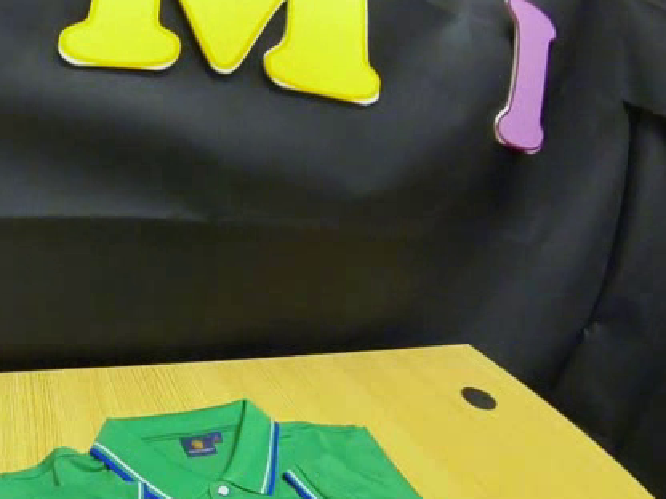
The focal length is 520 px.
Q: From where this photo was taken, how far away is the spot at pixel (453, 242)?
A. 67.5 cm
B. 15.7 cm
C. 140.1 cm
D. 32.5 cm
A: A. 67.5 cm
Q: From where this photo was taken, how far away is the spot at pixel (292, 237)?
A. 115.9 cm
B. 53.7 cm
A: B. 53.7 cm
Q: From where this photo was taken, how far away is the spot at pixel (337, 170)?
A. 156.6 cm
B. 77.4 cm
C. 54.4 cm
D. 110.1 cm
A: C. 54.4 cm
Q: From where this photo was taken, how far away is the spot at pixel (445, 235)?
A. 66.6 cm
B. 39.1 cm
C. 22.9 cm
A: A. 66.6 cm
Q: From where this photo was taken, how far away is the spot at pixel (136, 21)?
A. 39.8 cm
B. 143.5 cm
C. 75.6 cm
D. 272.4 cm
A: A. 39.8 cm
